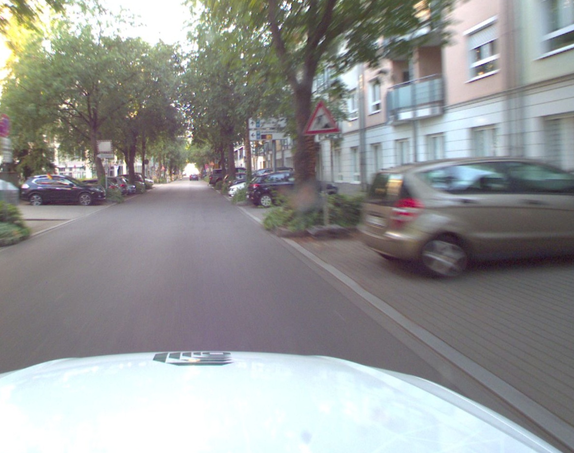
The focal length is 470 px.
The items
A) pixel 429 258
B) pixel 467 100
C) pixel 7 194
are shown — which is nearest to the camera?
pixel 429 258

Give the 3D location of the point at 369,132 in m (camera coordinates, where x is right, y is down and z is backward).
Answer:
(3.80, -4.69, -24.34)

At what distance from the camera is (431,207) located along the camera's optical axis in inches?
274

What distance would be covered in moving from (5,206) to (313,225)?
26.7 feet

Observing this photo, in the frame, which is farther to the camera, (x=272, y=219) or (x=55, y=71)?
(x=55, y=71)

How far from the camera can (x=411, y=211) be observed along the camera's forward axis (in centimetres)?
694

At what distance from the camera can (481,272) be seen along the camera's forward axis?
726 centimetres

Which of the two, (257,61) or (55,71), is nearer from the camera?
(257,61)

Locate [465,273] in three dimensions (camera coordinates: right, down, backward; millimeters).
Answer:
(2289, 573, -7211)

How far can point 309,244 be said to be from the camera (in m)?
10.2

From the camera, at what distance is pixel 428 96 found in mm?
17700

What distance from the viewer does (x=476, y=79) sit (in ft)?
51.4

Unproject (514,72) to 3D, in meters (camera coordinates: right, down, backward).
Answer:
(5.91, -4.18, -14.02)

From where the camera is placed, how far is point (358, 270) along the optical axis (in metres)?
7.56

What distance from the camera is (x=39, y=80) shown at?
19264 millimetres

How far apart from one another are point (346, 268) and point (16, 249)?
23.0 feet

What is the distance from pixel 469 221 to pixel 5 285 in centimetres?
649

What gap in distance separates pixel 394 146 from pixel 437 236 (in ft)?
50.7

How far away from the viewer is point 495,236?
280 inches

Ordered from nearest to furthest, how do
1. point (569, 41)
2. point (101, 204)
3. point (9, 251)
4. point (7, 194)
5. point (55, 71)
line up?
point (9, 251), point (7, 194), point (569, 41), point (55, 71), point (101, 204)

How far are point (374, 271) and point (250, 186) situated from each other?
45.3 ft

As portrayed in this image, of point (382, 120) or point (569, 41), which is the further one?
point (382, 120)

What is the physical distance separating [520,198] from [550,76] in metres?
7.35
